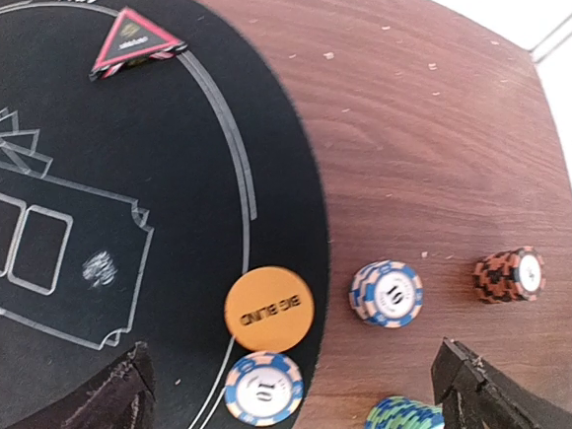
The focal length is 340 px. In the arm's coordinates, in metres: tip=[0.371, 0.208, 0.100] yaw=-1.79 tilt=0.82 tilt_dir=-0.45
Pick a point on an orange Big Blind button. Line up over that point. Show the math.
Orange Big Blind button: at (270, 300)
Spot straight below the gripper: (259, 346)
Offset right in the image ≈ 0.006 m
Offset up in the image ≈ 0.026 m
Image right, in the arm's axes = (cos(yaw), sin(yaw)) = (cos(-1.79), sin(-1.79)) = (-0.217, -0.976)
Image up, in the arm's axes = (-sin(yaw), cos(yaw)) = (0.976, -0.217)
Move = offset right · image right + offset up · image up = 0.006 · (-0.217, -0.976) + 0.026 · (0.976, -0.217) = (0.024, -0.011) m
New position = tip + move = (0.371, 0.208) + (0.024, -0.011) = (0.395, 0.197) m
Distance to move = √(0.024² + (-0.011)²) = 0.026 m
Lined up to begin with (within 0.02 m)? 0.026 ≥ 0.02, so no
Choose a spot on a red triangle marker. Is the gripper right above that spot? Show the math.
Red triangle marker: at (136, 39)
Spot straight below the gripper: (259, 346)
Offset right in the image ≈ -0.097 m
Offset up in the image ≈ 0.191 m
Image right, in the arm's axes = (cos(yaw), sin(yaw)) = (cos(-1.79), sin(-1.79)) = (-0.217, -0.976)
Image up, in the arm's axes = (-sin(yaw), cos(yaw)) = (0.976, -0.217)
Move = offset right · image right + offset up · image up = -0.097 · (-0.217, -0.976) + 0.191 · (0.976, -0.217) = (0.207, 0.053) m
New position = tip + move = (0.371, 0.208) + (0.207, 0.053) = (0.578, 0.261) m
Distance to move = √(0.207² + 0.053²) = 0.214 m
Lined up (within 0.02 m)? 0.214 ≥ 0.02, so no
